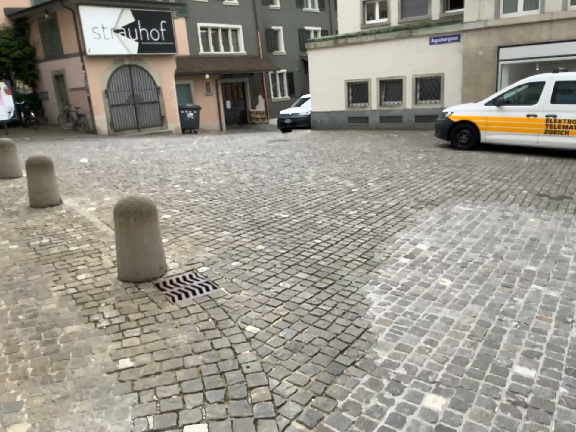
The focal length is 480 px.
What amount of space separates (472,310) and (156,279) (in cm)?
241

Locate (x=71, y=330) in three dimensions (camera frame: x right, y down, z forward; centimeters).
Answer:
(-139, 74, 304)

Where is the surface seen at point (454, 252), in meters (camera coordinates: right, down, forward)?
(1.62, 0.35, 4.67)

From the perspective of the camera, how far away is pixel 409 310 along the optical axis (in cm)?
334

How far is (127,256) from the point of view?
3787 millimetres

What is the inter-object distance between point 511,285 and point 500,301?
0.39 metres

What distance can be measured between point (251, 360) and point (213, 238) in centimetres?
225

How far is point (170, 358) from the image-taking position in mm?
2724

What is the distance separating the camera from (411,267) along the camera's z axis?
418cm

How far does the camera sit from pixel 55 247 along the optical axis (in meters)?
4.67

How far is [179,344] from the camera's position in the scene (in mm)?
2866

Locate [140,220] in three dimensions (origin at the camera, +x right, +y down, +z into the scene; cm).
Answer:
(-117, 4, 379)

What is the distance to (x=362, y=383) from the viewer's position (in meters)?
2.51

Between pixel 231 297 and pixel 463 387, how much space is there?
66.4 inches

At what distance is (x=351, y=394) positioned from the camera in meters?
2.42

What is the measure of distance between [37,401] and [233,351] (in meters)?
1.03

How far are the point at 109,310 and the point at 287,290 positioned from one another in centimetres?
128

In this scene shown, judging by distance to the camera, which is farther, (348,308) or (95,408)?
(348,308)

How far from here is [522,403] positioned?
2.40m
